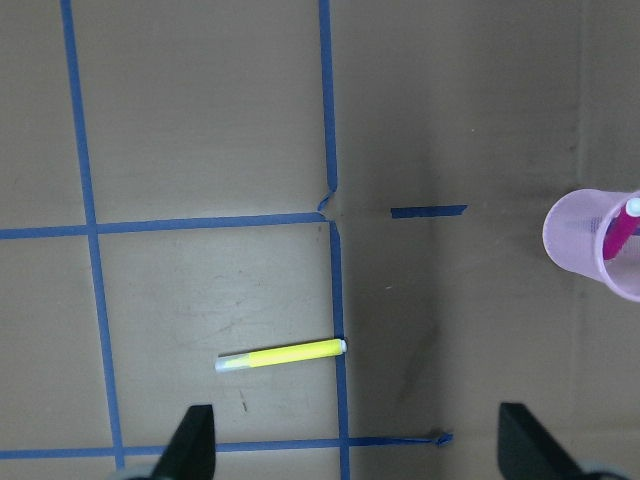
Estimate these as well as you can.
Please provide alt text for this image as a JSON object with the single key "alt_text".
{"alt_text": "Overhead view of a grey-brown surface marked with blue tape lines, with a yellow marker-like stick and a pale pink cup on its side holding a magenta marker-like object."}

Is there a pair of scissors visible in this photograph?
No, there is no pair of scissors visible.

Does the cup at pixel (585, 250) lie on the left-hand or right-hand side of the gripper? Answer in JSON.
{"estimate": "right"}

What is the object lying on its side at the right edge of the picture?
A pale pink plastic cup

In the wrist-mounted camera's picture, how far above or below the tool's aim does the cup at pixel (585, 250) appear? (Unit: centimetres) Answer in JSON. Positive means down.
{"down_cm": -2.7}

